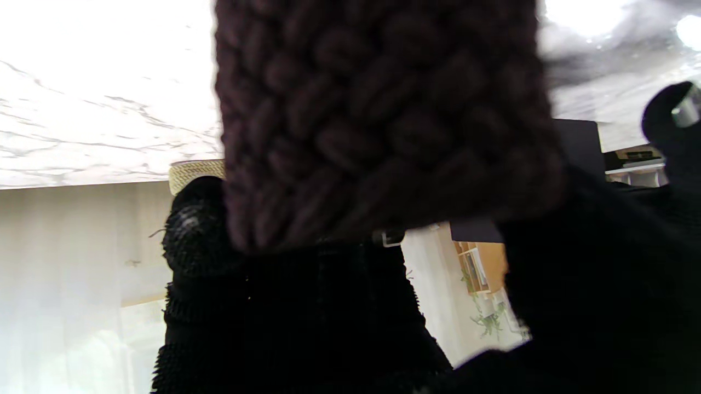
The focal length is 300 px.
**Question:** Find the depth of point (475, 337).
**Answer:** roughly 32.4 inches

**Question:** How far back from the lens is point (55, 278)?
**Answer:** roughly 16.6 inches

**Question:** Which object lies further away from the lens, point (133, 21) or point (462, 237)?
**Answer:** point (462, 237)

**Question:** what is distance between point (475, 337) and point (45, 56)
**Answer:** roughly 37.9 inches

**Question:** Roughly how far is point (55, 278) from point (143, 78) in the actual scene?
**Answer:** roughly 17.2 inches

